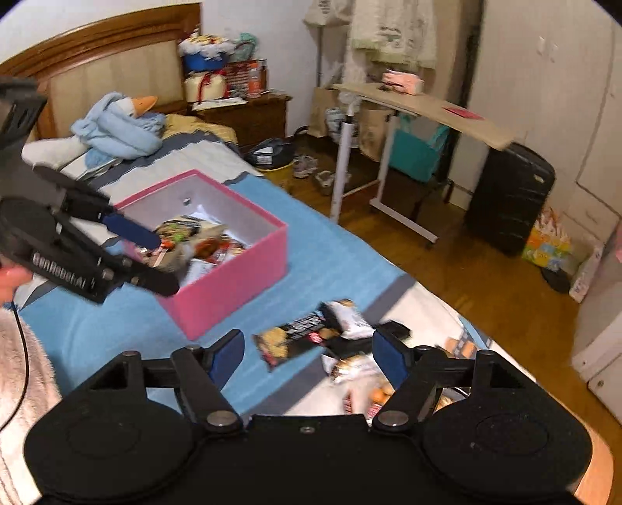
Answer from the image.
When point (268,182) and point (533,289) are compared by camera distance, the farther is point (533,289).
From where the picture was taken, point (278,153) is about 47.6 inches away.
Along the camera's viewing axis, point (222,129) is 43.3 inches out.
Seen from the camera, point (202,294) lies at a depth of 14.4 inches.
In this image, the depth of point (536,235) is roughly 45.2 inches.
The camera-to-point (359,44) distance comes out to 38.9 inches.
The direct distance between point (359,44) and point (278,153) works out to 25.5 inches.
